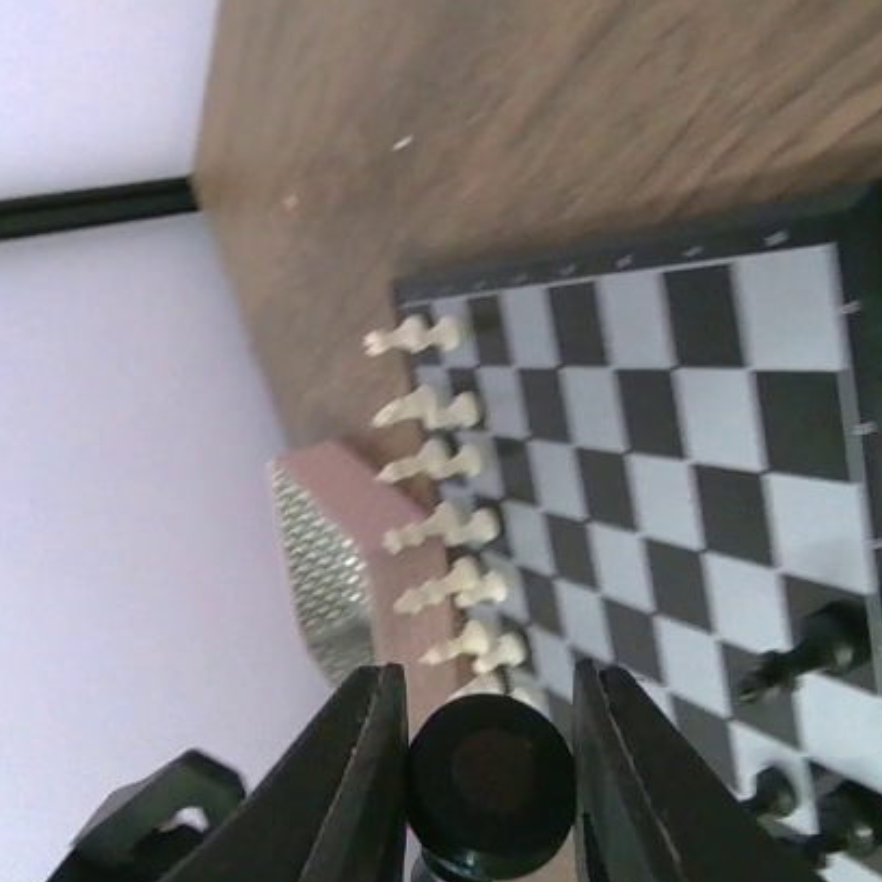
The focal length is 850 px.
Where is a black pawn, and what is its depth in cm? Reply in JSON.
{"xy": [833, 643], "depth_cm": 23.8}
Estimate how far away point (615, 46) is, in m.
0.281
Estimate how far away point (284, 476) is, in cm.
62.3
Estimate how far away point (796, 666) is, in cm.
23.5
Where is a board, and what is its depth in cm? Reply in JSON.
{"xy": [699, 476], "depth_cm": 27.6}
